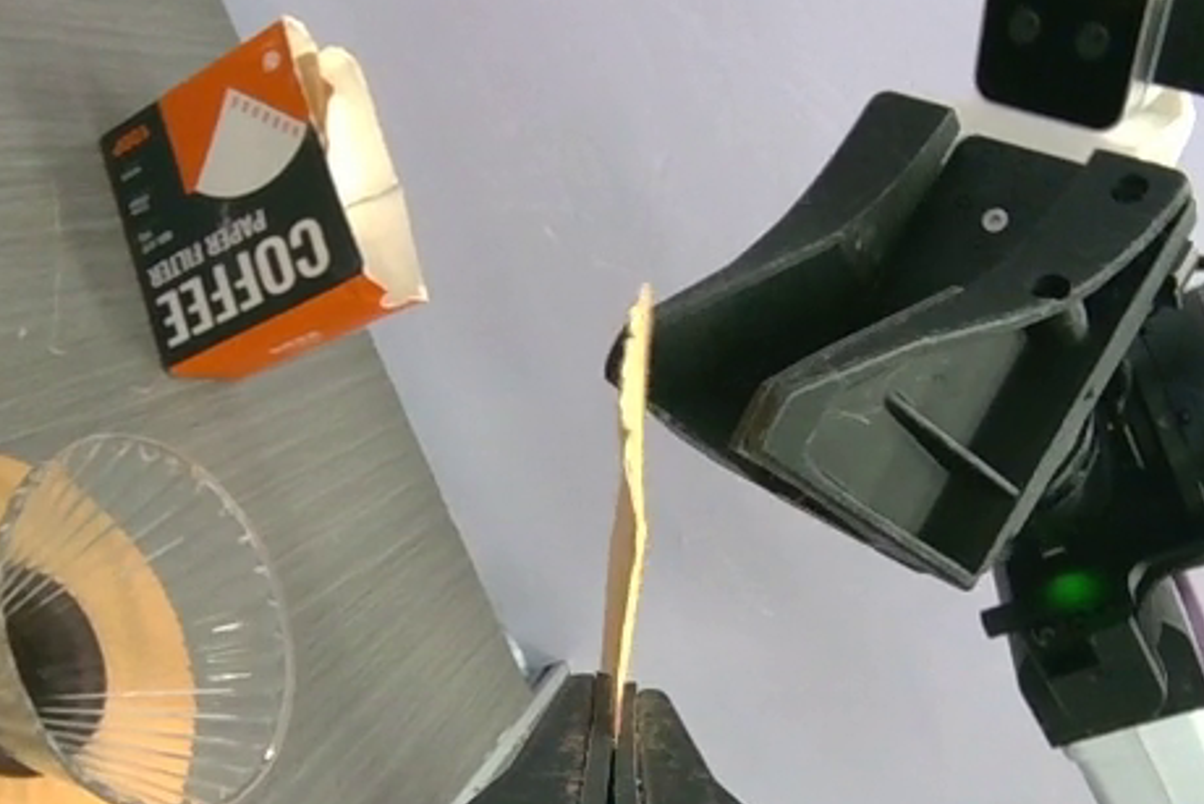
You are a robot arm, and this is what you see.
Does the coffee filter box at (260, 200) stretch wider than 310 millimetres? No.
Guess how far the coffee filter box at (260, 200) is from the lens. 0.55 metres.
